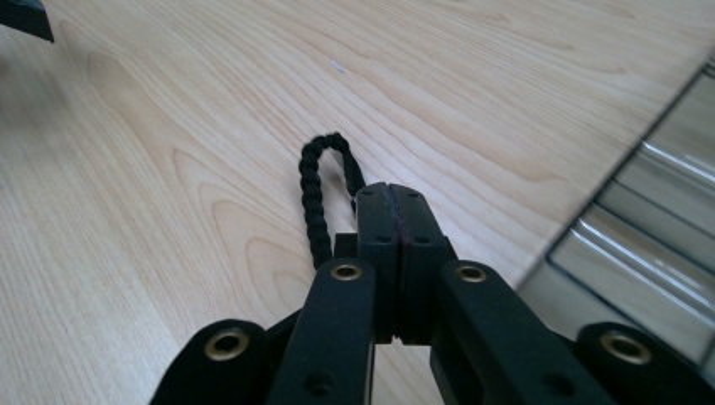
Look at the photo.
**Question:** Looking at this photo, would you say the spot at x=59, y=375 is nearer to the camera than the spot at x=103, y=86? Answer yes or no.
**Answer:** yes

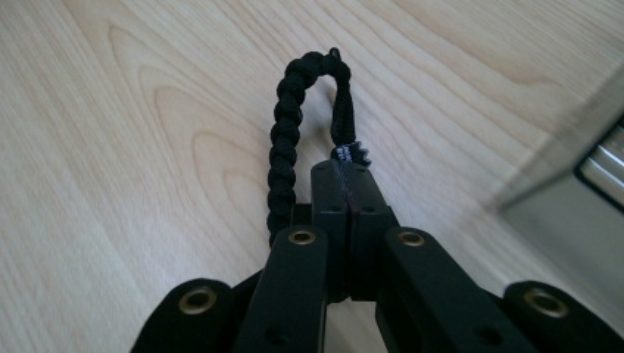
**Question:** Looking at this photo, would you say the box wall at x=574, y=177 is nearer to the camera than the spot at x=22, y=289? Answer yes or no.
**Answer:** yes

